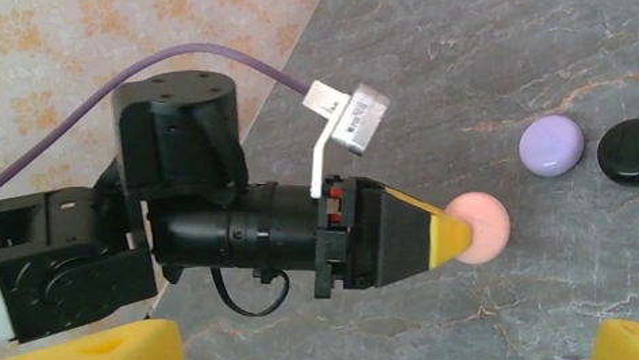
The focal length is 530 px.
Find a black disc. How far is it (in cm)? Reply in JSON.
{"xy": [636, 152], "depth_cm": 35.5}
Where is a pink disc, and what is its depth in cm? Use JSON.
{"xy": [477, 209], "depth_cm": 35.9}
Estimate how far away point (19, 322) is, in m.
0.275
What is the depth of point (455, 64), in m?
0.538
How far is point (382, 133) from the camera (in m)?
0.558
